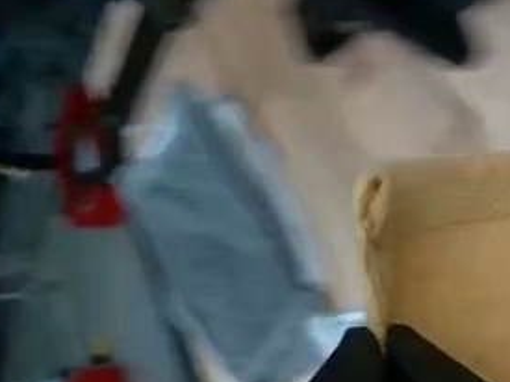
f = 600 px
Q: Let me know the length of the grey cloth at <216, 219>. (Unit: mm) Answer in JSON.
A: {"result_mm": 283}
